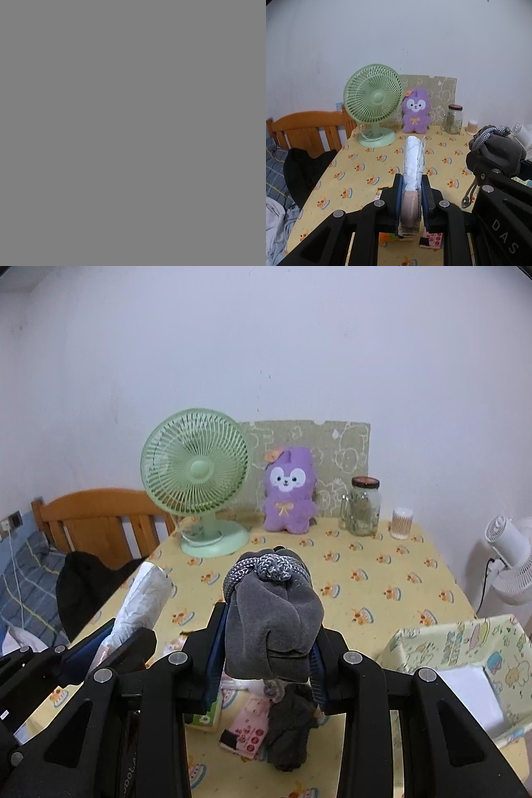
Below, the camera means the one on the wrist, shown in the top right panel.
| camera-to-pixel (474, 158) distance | 110 millimetres |
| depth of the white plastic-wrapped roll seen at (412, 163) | 116 millimetres |
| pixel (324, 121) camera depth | 747 millimetres |
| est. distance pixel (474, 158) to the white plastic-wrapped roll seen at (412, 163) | 59 millimetres |
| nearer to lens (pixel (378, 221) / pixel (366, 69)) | Pixel (378, 221) |
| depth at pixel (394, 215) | 66 millimetres |
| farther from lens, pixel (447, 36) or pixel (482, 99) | Pixel (482, 99) |
